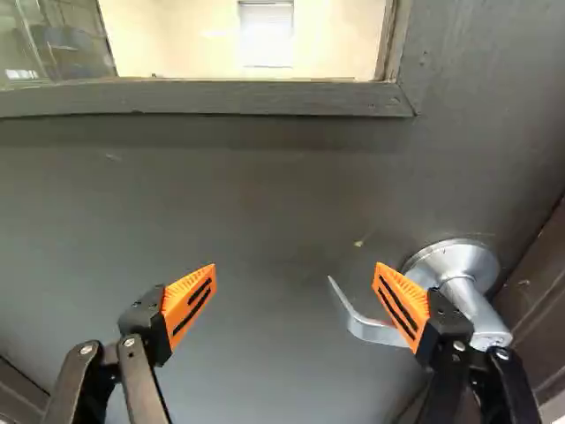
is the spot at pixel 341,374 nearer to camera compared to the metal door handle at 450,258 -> no
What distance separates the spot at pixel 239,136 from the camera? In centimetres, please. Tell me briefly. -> Roughly 17.8 centimetres from the viewpoint.
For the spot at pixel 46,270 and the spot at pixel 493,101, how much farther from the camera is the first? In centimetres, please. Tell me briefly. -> Approximately 15.4 centimetres.
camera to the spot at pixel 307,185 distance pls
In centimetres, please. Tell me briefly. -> It's roughly 19.1 centimetres from the lens.
